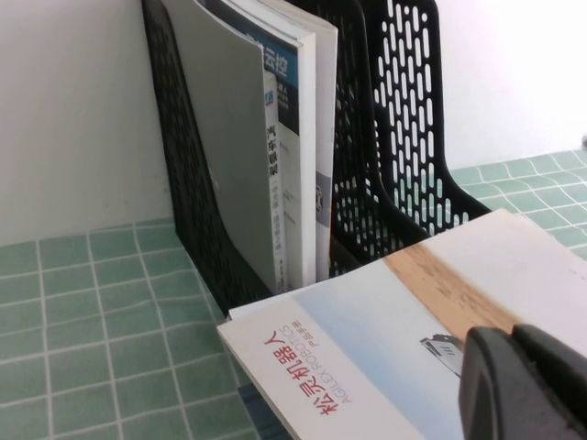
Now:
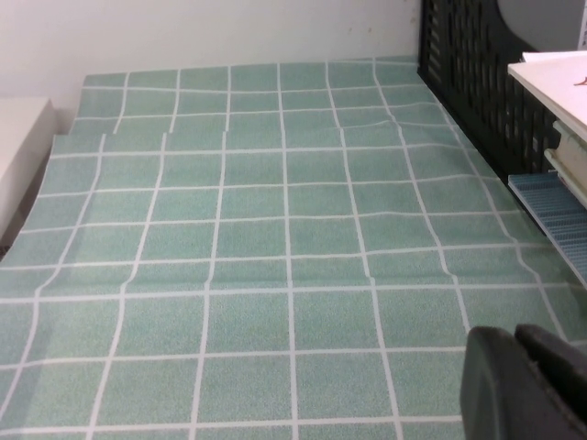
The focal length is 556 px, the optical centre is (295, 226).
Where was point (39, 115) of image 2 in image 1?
out of view
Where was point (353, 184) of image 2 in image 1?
[116, 382]
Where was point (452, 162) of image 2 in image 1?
[205, 340]
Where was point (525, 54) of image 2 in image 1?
[231, 311]
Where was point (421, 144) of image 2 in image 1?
[178, 322]
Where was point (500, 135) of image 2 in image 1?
hidden
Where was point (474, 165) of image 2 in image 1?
hidden
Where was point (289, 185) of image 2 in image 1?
[53, 395]
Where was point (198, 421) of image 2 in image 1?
out of view
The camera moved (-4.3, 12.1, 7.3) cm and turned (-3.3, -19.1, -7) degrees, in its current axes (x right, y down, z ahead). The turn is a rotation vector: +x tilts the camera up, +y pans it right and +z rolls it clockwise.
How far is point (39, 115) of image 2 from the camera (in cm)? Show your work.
Same point in image 1: out of view, so can't triangulate
Depth ≈ 46.9 cm
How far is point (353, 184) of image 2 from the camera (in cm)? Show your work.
Same point in image 1: (116, 382)
Lens distortion: small
Without the rotation = (116, 382) rotated by (3.3, 19.1, 7) degrees = (293, 330)
Shift in y = 330 − 184 = 146 px
Pixels from centre = 330 − 226 = 104 px
Depth = (focal length × move down − pixels from centre × move ahead) / shift = (556 × 12.1 − 104 × 7.3) / 146 = (6727.6 − 759.2) / 146 = 5968.4 / 146 = 40.9 cm
